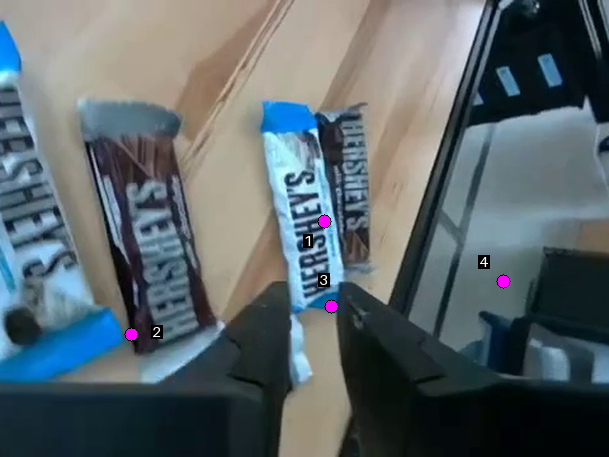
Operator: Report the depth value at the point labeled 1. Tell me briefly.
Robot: Approximately 18.6 cm.
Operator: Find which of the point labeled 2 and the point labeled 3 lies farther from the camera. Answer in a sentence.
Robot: The point labeled 3 is more distant.
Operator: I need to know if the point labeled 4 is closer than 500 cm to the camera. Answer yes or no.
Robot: yes
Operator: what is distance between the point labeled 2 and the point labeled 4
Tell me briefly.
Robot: Around 253.6 cm, point to point.
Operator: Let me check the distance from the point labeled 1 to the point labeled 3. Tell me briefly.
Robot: About 4.0 cm, straight-line.
